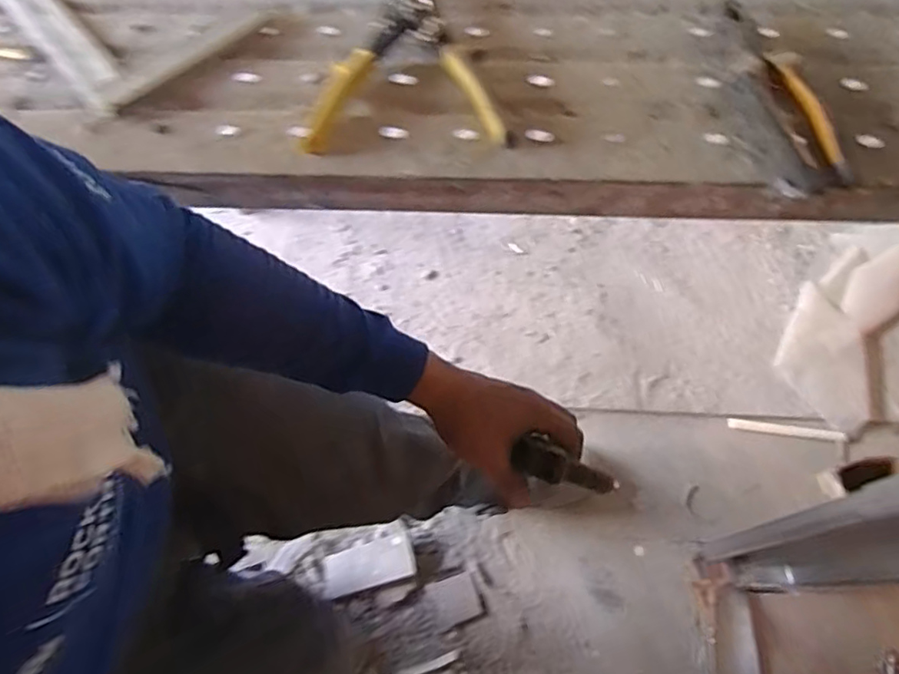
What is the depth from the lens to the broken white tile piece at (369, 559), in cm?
112.2
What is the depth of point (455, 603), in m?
1.100
